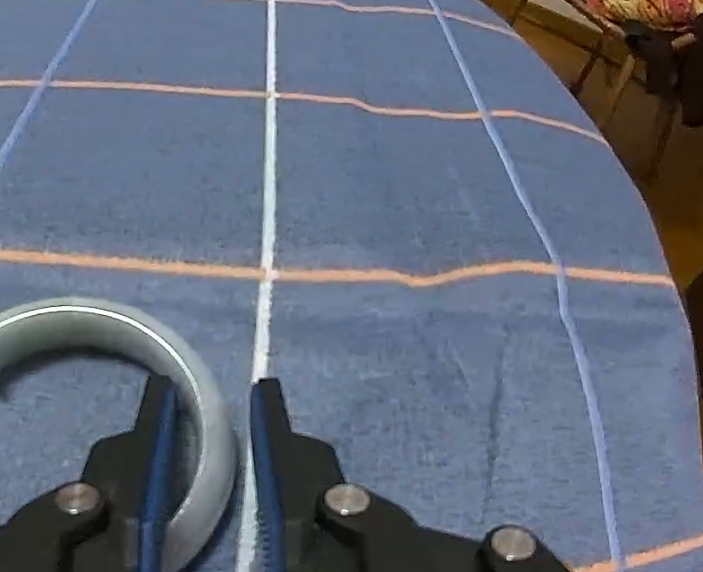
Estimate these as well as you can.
In this photo, of point (336, 125) and point (277, 567), the more distant one is point (336, 125).
Seen from the camera, point (379, 475) lies at a depth of 12.0 centimeters.
The distance from the camera to point (304, 278) is 15.1 centimeters.
Point (318, 151) has a depth from the camera of 18.7 centimeters.
distance from point (336, 125) to point (304, 278) is roughly 7.4 centimeters
